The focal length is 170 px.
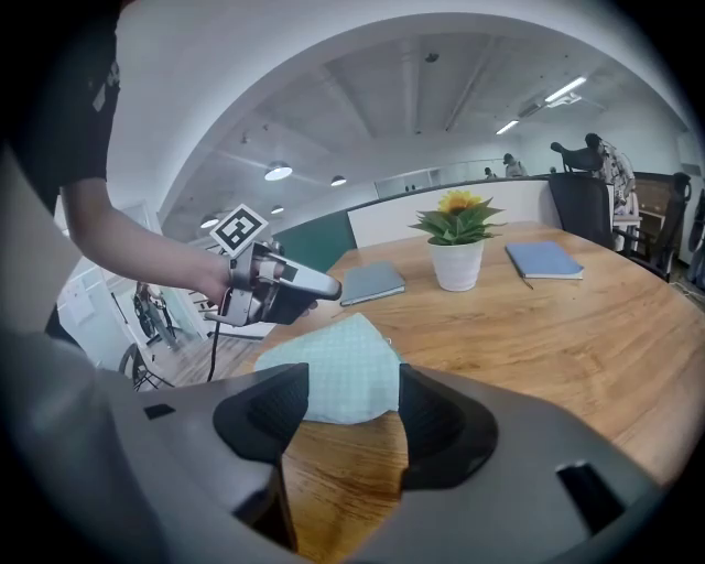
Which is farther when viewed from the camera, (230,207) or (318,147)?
(230,207)

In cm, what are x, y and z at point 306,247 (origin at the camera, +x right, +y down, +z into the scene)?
(-28.7, -20.5, 97.3)

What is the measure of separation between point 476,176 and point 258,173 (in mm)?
6115

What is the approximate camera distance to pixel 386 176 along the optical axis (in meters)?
4.512

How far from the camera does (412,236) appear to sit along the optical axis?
79.9cm

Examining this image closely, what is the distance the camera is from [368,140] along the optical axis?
3.822 metres

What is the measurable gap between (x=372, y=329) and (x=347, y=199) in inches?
215.54

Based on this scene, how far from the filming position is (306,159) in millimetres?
3679

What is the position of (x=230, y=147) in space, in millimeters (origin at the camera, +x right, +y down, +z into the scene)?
(-2286, -2487, 2154)

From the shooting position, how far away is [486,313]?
0.219 meters

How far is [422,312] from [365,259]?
0.425 m

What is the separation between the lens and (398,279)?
15.33 inches

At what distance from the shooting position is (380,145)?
4112 mm

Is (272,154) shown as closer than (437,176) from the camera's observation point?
Yes

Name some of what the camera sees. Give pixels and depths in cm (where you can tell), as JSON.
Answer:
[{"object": "grey notebook", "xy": [373, 283], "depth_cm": 41.0}, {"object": "pale green pouch", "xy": [335, 369], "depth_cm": 16.6}, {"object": "blue notebook", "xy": [545, 261]}, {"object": "wooden table", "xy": [572, 343]}, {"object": "sunflower pot", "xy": [457, 261], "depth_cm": 26.0}]

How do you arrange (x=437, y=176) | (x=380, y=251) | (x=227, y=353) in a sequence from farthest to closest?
(x=437, y=176) → (x=227, y=353) → (x=380, y=251)

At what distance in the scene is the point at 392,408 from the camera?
0.126 metres

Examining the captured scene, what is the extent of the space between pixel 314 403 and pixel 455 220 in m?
0.340
